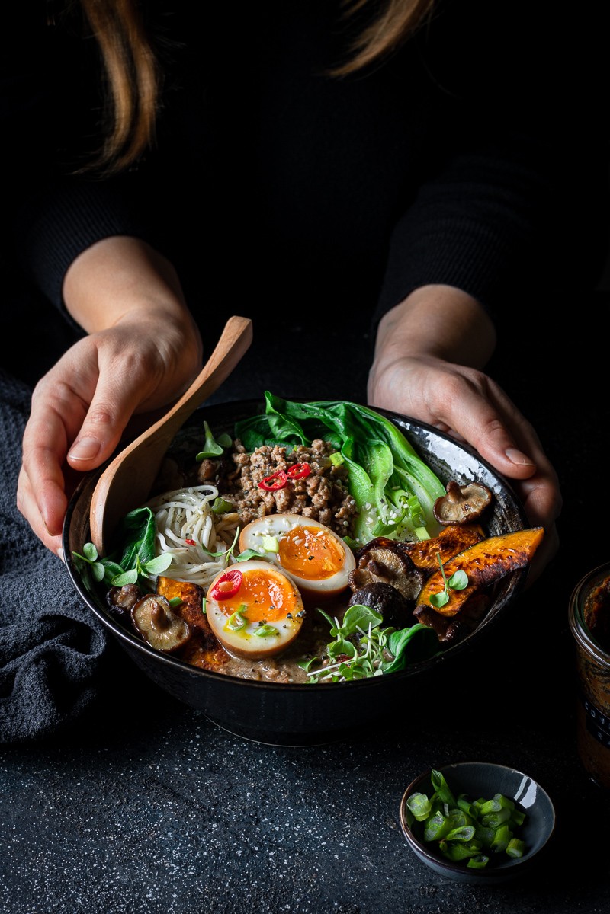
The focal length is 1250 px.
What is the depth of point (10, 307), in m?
0.871
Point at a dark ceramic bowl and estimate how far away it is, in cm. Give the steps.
Pixel: (305, 701)
Endpoints: (143, 668), (524, 525)
Apparent size = sqrt((524 - 143)^2 + (668 - 525)^2) = 407 px
Actual size ≈ 17.3 cm
Distance = focal length * actual size / apparent size = 1250 * 17.3 / 407 = 53.1 cm
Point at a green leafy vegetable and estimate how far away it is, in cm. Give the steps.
Pixel: (365, 458)
Endpoints: (266, 398), (436, 521)
Apparent size = sqrt((436 - 266)^2 + (521 - 398)^2) = 210 px
Actual size ≈ 11.1 cm
Distance = focal length * actual size / apparent size = 1250 * 11.1 / 210 = 66.1 cm
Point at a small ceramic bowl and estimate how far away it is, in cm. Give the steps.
Pixel: (475, 789)
Endpoints: (402, 822), (553, 816)
Apparent size = sqrt((553 - 402)^2 + (822 - 816)^2) = 151 px
Actual size ≈ 6.4 cm
Distance = focal length * actual size / apparent size = 1250 * 6.4 / 151 = 53.0 cm
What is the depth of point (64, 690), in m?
0.579
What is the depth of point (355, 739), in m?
0.588
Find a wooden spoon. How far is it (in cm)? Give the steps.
Pixel: (158, 439)
Endpoints: (91, 532), (250, 320)
Apparent size = sqrt((250 - 91)^2 + (532 - 320)^2) = 265 px
Actual size ≈ 13.4 cm
Distance = focal length * actual size / apparent size = 1250 * 13.4 / 265 = 63.2 cm
